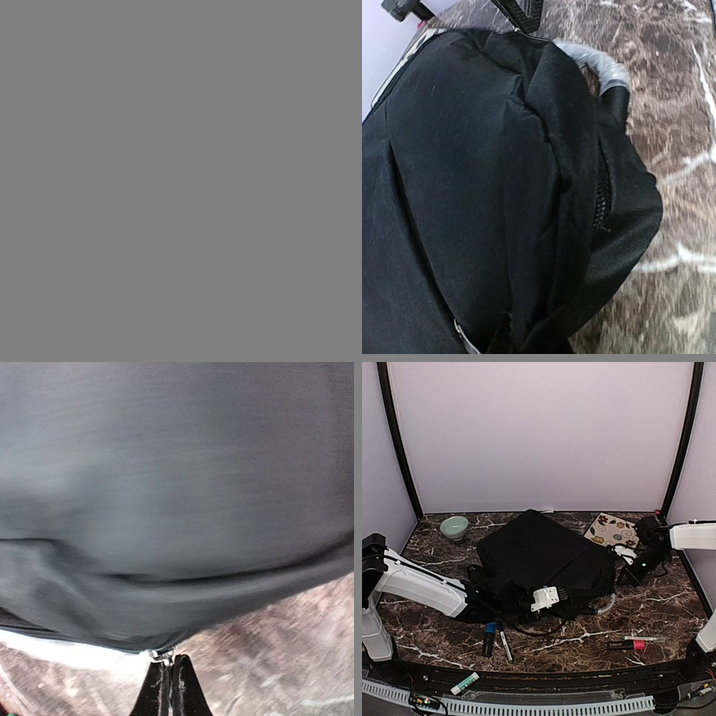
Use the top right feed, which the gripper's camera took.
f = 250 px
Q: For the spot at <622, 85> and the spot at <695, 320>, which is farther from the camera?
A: the spot at <622, 85>
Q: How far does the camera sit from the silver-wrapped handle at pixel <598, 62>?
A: 198 mm
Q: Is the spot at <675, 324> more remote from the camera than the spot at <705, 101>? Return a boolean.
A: false
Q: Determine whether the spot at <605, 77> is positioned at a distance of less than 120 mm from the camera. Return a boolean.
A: false
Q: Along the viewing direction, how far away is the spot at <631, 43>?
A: 195 mm
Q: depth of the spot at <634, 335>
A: 121 mm
